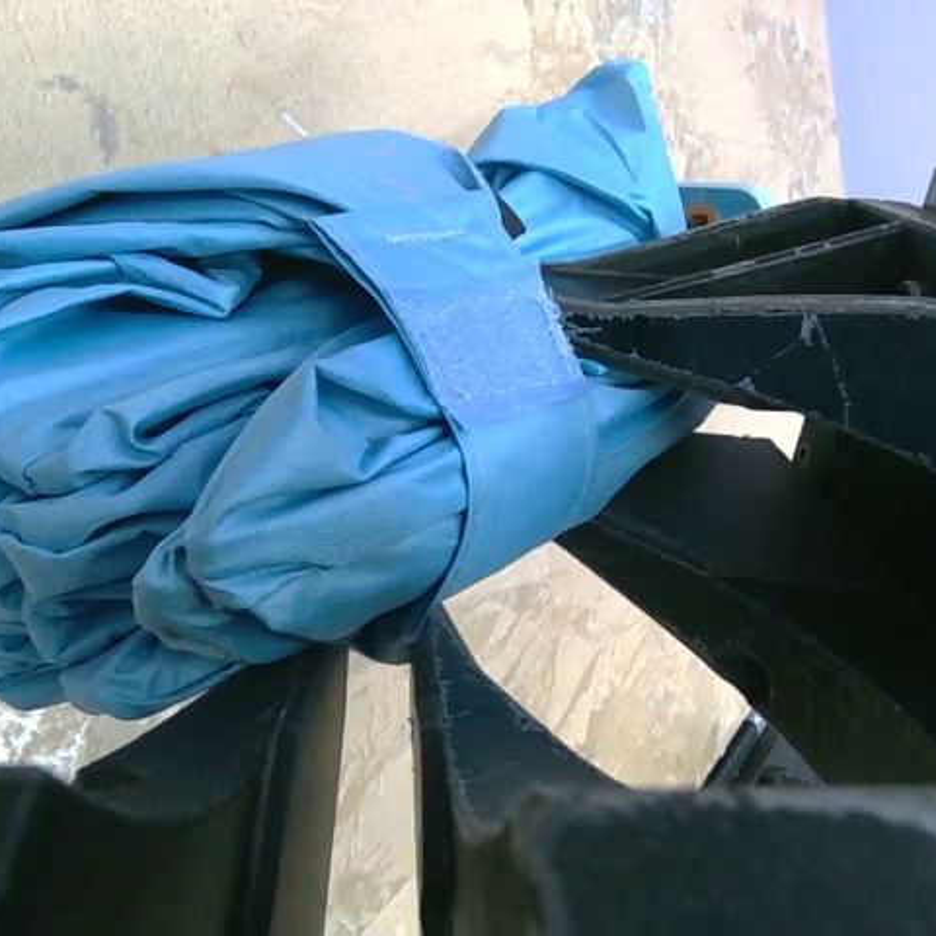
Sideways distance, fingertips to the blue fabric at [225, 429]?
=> Should be 1.5 centimetres to the left.
